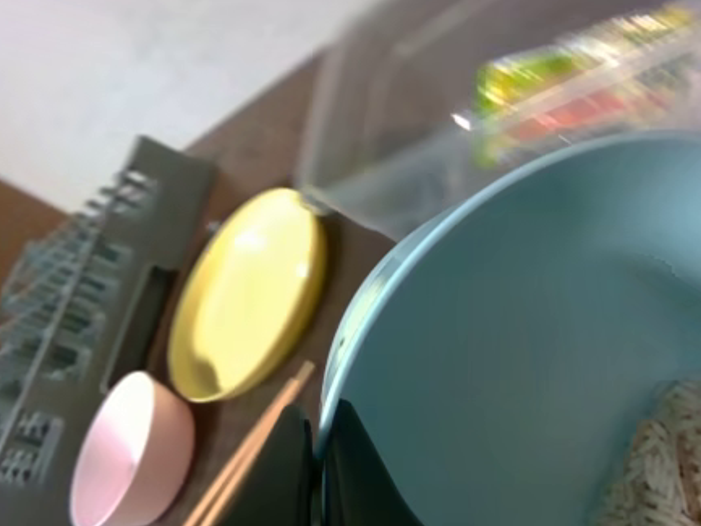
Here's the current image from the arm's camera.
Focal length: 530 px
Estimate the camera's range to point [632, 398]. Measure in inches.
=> 5.7 in
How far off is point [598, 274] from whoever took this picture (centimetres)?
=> 13.1 cm
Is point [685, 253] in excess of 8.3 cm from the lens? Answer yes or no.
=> yes
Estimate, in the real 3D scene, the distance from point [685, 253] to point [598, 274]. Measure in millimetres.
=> 19 mm
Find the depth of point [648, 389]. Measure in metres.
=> 0.146 m
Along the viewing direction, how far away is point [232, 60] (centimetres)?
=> 62.5 cm
